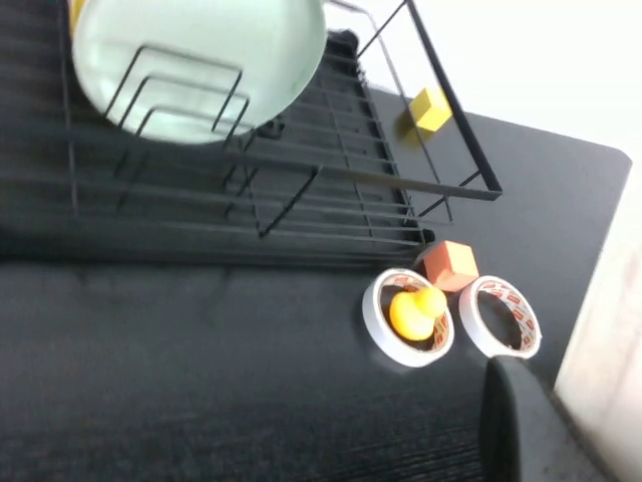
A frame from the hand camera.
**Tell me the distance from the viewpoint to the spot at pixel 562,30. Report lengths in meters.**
The depth is 0.808 meters.

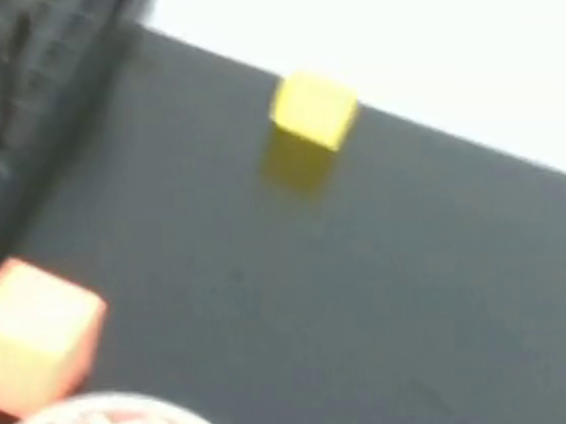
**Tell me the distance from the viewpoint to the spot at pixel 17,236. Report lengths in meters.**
The depth is 0.520 meters.

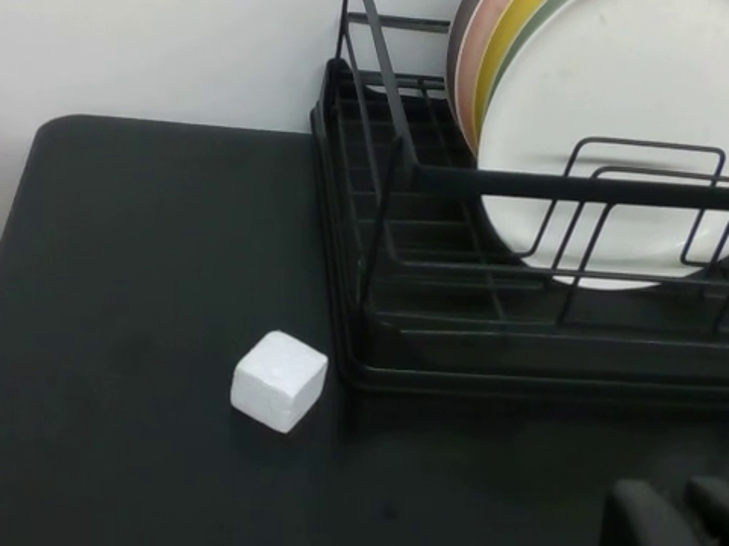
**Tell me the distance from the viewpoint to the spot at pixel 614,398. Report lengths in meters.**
The depth is 0.499 meters.

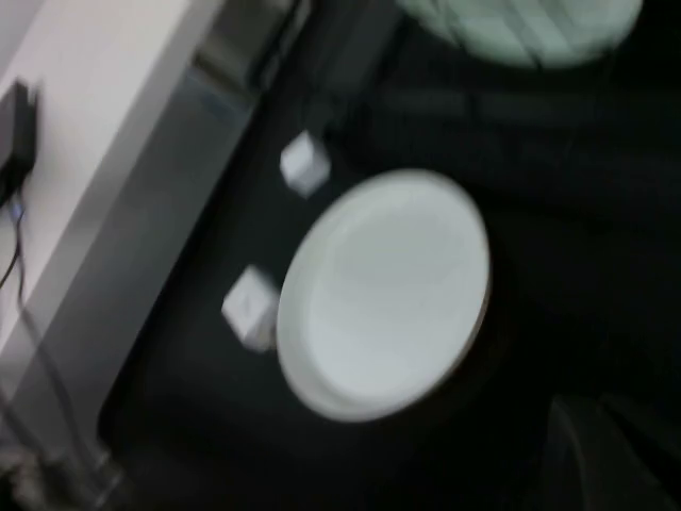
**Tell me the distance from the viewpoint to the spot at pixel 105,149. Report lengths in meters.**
The depth is 0.698 meters.

